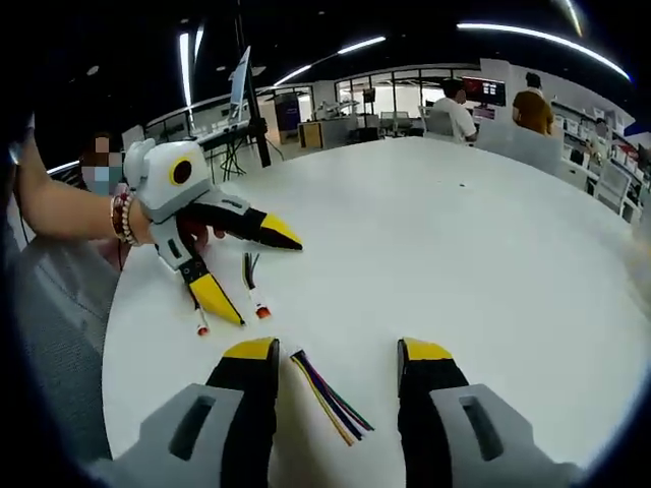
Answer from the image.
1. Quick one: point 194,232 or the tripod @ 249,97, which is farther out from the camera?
the tripod @ 249,97
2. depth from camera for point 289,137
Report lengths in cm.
approx. 528.6 centimeters
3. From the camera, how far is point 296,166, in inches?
approx. 21.7 inches
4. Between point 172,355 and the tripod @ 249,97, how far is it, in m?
approx. 0.780 meters
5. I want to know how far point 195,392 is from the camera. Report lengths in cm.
approx. 5.2 centimeters
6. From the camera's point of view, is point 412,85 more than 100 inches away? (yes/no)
yes
